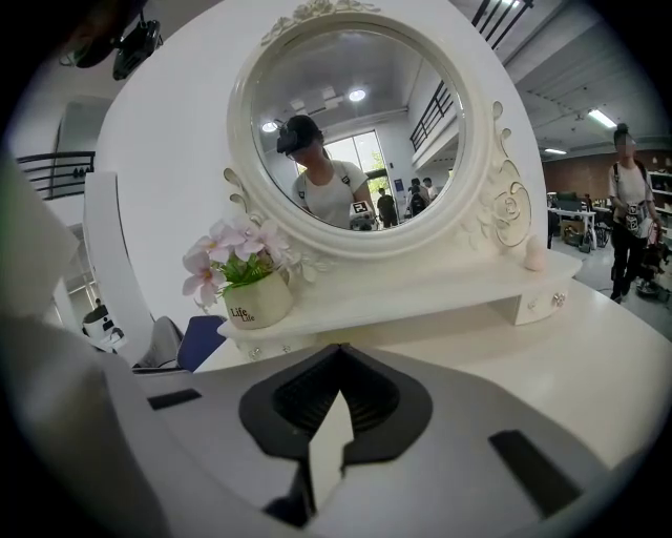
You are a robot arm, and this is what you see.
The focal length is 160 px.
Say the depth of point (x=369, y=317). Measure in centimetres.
Around 21.2 cm.

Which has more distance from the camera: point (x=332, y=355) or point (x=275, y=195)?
Point (x=275, y=195).

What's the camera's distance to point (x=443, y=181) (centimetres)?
Around 26.7 cm.

